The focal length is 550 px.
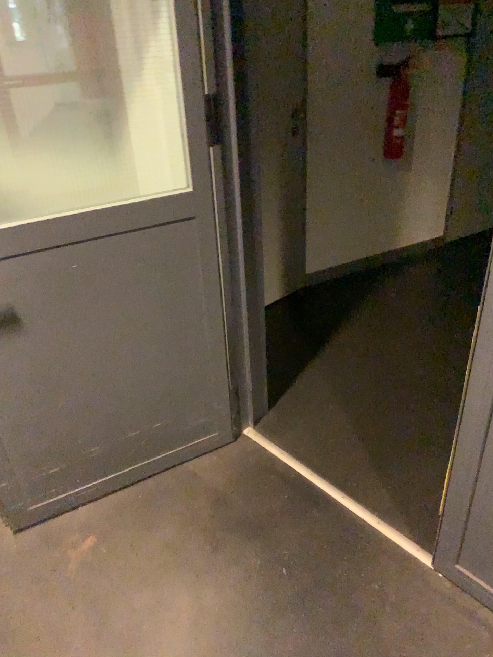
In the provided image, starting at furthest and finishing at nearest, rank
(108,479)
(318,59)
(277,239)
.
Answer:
(277,239) → (318,59) → (108,479)

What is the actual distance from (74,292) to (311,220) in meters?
1.85

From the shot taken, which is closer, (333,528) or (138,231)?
(138,231)

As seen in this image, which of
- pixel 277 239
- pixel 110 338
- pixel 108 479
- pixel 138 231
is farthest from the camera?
pixel 277 239

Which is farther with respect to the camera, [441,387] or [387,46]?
[387,46]

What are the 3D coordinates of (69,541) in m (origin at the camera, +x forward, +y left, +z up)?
(1.82, 0.59, -0.73)

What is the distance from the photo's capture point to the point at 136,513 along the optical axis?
1.90 m

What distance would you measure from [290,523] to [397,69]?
8.15 feet

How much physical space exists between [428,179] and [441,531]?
8.34 ft

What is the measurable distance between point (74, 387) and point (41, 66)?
36.2 inches

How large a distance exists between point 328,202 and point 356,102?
0.55m

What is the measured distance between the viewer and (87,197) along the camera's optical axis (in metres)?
1.51

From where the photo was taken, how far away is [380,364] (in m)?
2.59

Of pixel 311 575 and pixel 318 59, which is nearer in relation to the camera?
pixel 311 575

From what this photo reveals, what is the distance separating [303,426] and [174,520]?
2.17 feet

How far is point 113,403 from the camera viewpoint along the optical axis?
1822mm

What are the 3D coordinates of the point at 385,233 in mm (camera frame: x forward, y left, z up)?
(3525, -901, 566)

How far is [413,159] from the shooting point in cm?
336

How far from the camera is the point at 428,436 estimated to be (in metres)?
2.13

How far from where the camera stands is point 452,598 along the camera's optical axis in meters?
1.57

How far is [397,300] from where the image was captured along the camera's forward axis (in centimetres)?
312

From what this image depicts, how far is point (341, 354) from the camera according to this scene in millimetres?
2686

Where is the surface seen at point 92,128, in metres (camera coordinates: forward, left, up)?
(1.43, 0.40, 0.51)
